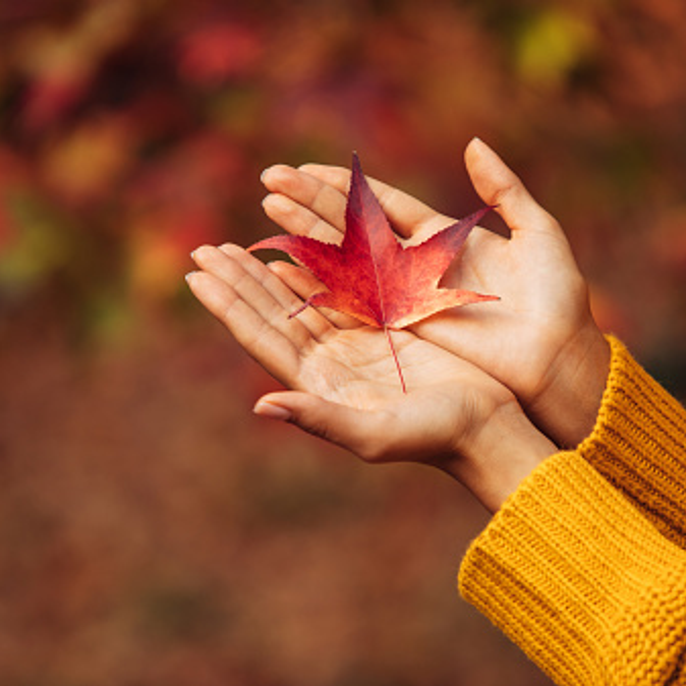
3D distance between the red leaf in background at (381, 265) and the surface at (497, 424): 100 millimetres
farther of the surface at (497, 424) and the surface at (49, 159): the surface at (49, 159)
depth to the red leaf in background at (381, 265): 720 millimetres
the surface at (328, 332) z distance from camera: 713 millimetres
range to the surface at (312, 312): 715 millimetres
